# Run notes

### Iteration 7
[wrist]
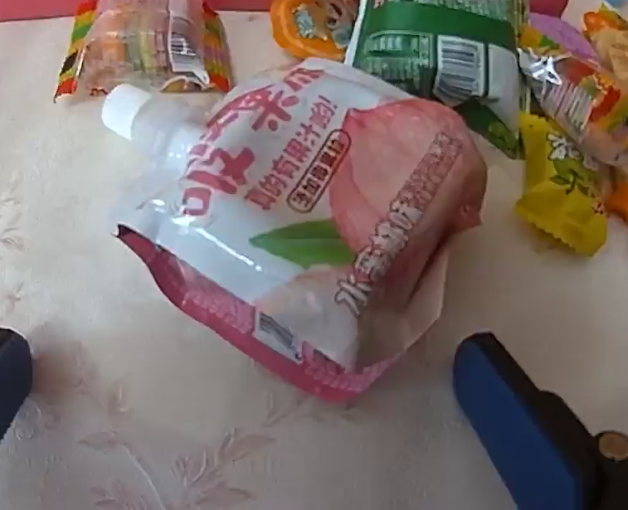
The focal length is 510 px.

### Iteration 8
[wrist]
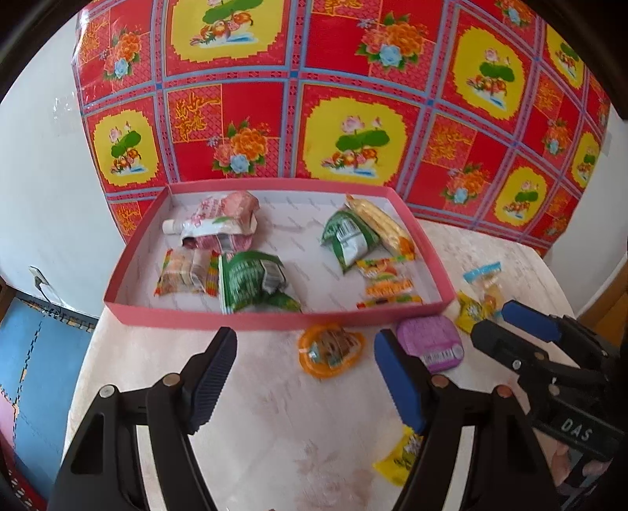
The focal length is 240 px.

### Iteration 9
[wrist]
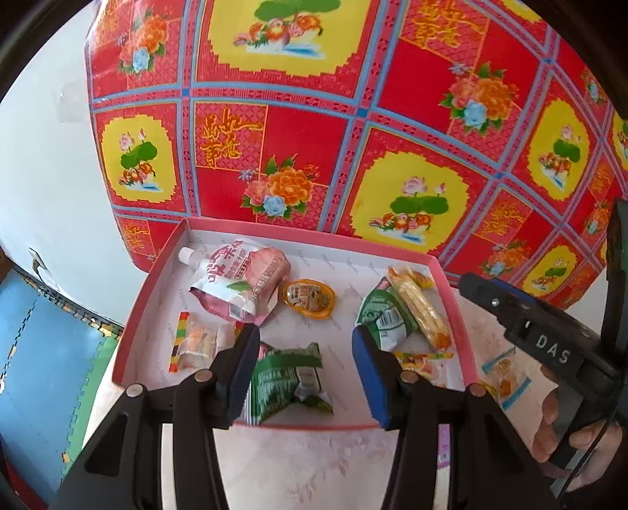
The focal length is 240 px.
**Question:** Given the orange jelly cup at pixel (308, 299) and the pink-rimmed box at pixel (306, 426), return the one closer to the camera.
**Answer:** the pink-rimmed box

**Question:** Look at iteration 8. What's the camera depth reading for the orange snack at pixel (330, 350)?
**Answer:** 15 cm

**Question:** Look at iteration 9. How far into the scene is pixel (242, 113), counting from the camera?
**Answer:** 16 cm

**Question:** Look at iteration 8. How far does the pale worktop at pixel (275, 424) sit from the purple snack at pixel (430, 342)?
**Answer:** 12 cm

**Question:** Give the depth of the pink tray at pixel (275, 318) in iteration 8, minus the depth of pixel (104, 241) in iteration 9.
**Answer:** -15 cm

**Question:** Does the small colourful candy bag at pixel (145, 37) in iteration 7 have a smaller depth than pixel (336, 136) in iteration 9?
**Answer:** yes

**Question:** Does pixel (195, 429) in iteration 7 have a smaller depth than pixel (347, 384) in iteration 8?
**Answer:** yes

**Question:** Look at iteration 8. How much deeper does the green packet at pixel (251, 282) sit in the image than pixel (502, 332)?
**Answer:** 6 cm

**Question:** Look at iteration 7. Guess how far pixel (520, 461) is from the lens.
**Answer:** 8 cm

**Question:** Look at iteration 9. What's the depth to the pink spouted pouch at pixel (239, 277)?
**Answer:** 18 cm

